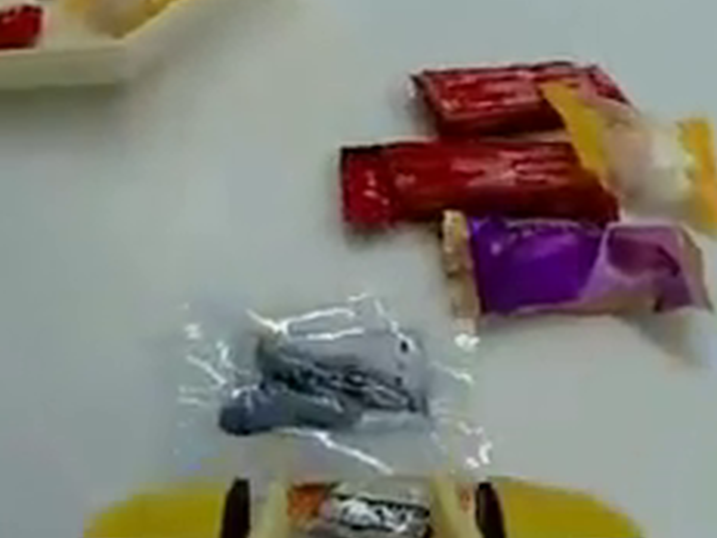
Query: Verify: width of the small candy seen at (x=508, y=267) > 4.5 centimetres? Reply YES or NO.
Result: NO.
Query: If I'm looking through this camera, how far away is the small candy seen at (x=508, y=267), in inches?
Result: Approximately 7.3 inches.
